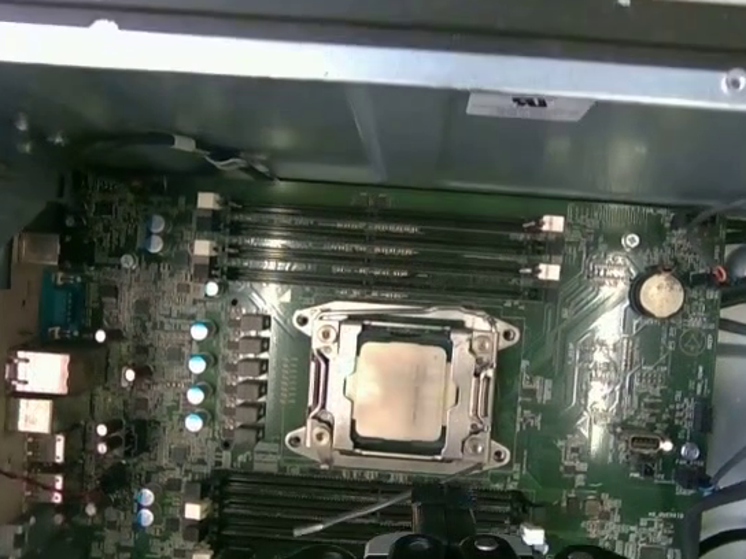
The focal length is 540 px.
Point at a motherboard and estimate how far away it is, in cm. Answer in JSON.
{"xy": [316, 348], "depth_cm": 24.7}
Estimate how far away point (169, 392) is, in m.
0.25
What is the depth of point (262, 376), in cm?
25.1
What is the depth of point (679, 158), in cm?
17.2
